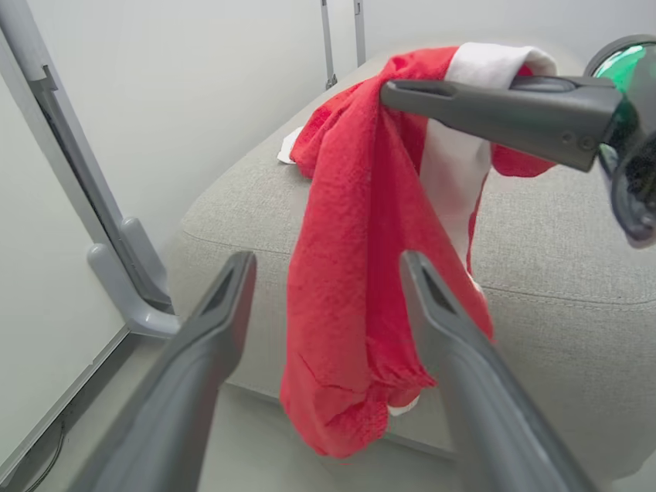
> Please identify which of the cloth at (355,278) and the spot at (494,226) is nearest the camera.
cloth at (355,278)
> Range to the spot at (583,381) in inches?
11.5
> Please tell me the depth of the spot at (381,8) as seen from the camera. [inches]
51.3
